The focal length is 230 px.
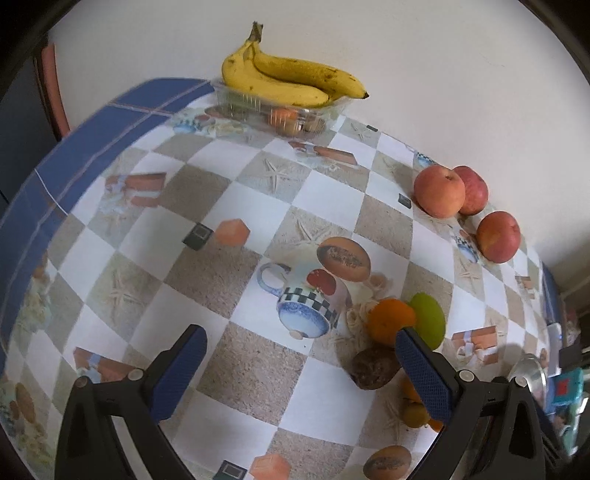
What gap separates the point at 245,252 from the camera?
0.625 feet

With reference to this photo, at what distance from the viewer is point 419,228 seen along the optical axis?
24.1 centimetres

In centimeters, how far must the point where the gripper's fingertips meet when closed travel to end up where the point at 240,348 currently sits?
5.9

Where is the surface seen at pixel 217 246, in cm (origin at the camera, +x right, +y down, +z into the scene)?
(-7.0, -1.1, 18.7)

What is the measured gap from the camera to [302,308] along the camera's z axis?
0.180 meters

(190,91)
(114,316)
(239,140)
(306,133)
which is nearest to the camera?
(114,316)

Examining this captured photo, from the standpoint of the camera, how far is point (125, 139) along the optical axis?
229mm

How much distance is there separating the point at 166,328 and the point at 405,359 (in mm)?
164

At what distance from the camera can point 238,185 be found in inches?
8.62

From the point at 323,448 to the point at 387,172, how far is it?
1.073 feet

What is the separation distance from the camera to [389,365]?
0.483 feet

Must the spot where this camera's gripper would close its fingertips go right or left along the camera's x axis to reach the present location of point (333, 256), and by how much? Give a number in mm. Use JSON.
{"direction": "right", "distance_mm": 31}

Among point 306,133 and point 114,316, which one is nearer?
point 114,316

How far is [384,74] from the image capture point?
25.1cm

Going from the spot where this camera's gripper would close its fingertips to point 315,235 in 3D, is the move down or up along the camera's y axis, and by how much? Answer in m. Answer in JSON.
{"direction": "up", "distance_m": 0.057}

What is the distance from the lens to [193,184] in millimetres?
210

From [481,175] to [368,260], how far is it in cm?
33.4

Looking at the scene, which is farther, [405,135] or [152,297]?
[405,135]

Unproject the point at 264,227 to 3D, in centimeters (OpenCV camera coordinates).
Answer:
(-3.1, -3.0, 20.4)

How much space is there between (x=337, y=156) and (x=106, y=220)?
0.291 metres

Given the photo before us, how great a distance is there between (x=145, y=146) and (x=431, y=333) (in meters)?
0.388

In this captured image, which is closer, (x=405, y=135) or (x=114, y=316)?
(x=114, y=316)

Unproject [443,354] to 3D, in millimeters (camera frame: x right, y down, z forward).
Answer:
(148, 97, 182)

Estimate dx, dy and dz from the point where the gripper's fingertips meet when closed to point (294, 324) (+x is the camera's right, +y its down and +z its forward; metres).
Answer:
(-0.003, 0.016, 0.042)

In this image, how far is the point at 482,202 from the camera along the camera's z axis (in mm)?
251

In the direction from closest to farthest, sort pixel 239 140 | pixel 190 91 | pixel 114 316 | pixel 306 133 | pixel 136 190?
1. pixel 114 316
2. pixel 136 190
3. pixel 239 140
4. pixel 306 133
5. pixel 190 91

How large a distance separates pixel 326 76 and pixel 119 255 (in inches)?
12.25
